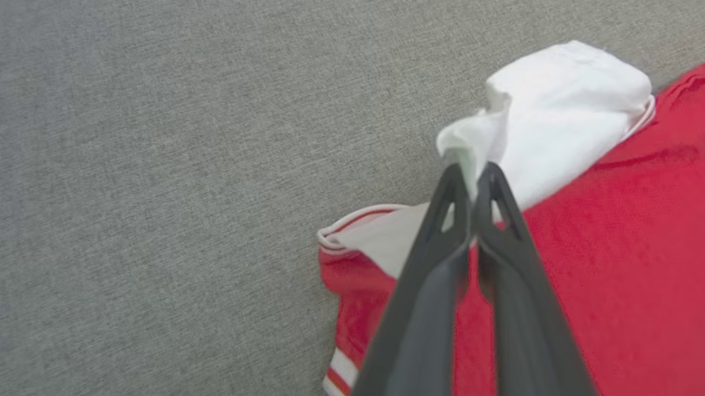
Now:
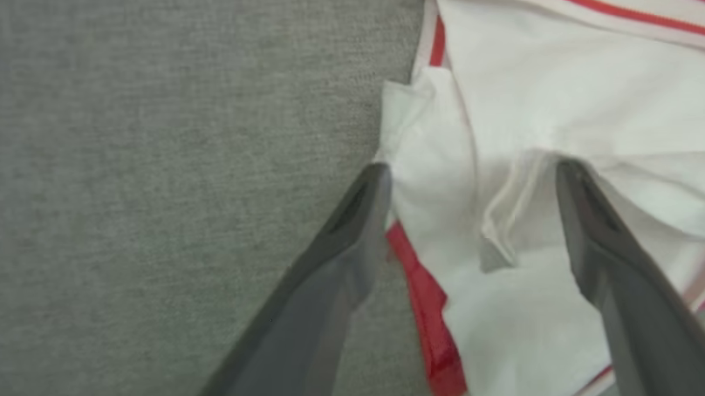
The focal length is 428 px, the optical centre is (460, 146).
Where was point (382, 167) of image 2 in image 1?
moved
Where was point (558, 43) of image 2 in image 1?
out of view
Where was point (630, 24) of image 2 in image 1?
out of view
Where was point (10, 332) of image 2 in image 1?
out of view
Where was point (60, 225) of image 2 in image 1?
out of view
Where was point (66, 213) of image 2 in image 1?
out of view
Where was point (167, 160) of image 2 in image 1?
out of view
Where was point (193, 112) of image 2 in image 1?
out of view
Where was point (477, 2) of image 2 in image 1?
out of view
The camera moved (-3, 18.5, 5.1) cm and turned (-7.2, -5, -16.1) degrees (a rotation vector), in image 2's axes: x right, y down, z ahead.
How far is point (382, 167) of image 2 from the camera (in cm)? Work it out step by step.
In image 1: it moved, so can't triangulate
Depth by eye ≈ 9.9 cm
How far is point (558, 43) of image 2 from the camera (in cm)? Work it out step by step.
In image 1: out of view, so can't triangulate
Depth by eye ≈ 13.2 cm
